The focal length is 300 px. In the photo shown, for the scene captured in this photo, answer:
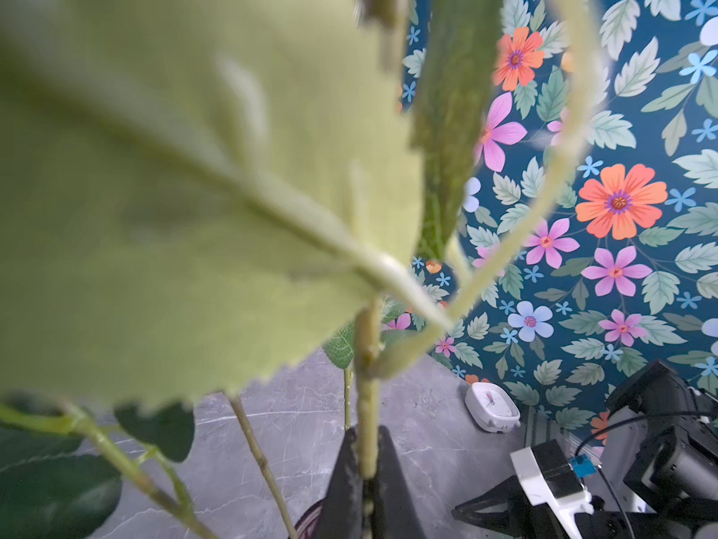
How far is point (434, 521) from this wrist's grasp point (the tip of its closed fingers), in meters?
0.47

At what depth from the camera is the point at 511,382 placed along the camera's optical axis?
698 millimetres

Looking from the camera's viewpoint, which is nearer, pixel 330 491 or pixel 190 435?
pixel 330 491

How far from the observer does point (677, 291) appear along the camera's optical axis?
0.49 meters

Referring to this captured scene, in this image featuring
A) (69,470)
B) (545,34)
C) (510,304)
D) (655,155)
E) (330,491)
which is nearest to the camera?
(330,491)

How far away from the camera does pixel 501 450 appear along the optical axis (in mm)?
567

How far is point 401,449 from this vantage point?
51.0 cm

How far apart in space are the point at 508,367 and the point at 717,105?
0.54 meters

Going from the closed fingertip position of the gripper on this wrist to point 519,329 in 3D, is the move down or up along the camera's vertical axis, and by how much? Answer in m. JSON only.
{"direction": "down", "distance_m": 0.076}

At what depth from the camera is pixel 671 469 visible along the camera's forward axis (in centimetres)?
28.6

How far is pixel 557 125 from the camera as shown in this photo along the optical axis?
51.8cm

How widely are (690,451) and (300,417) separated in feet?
1.61

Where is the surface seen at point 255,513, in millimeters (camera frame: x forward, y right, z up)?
(386, -132, -292)

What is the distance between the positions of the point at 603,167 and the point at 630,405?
1.242 ft

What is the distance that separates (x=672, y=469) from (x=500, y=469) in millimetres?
298

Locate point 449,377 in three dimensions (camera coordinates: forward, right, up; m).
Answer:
(0.679, 0.208, -0.232)

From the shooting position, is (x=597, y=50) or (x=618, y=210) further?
(x=618, y=210)

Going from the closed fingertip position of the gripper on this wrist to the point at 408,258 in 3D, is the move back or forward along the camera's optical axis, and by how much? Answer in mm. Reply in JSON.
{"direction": "back", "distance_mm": 22}

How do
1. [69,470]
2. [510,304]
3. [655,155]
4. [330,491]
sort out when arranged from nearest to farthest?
[330,491] < [69,470] < [655,155] < [510,304]

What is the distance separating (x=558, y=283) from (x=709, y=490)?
0.37 meters

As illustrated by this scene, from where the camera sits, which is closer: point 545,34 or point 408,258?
point 408,258

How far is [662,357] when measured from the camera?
1.727ft

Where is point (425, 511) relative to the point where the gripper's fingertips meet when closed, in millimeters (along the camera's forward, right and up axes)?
(349, 98, -289)

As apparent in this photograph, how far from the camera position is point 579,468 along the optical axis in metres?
0.26

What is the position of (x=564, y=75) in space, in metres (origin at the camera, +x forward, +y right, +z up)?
(0.493, 0.346, 0.304)

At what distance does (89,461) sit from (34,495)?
13mm

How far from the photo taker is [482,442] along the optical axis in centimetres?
56.9
